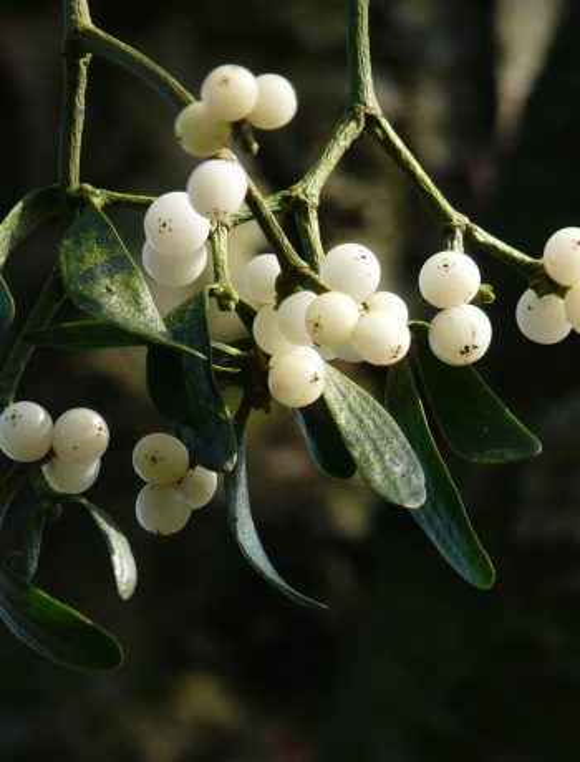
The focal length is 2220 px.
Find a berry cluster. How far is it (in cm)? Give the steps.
Location: (325, 322)
Edge pixels: (261, 348), (395, 294)
Size in pixels = sqrt((395 - 261)^2 + (348 - 294)^2) = 144 px
Real size ≈ 2.0 cm
Depth = focal length * real size / size in pixels = 2220 * 2.0 / 144 = 30.8 cm
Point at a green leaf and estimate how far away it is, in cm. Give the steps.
Location: (438, 486)
Edge pixels: (391, 368), (478, 587)
Size in pixels = sqrt((478 - 391)^2 + (587 - 368)^2) = 236 px
Real size ≈ 3.5 cm
Depth = focal length * real size / size in pixels = 2220 * 3.5 / 236 = 32.9 cm
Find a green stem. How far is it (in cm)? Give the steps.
Location: (135, 65)
Edge pixels: (78, 28), (193, 101)
Size in pixels = sqrt((193 - 78)^2 + (101 - 28)^2) = 136 px
Real size ≈ 1.9 cm
Depth = focal length * real size / size in pixels = 2220 * 1.9 / 136 = 31.0 cm
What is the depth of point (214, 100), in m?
0.290
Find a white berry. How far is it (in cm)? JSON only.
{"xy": [174, 224], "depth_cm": 30.8}
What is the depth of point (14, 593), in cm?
32.0
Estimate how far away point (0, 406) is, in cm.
32.6
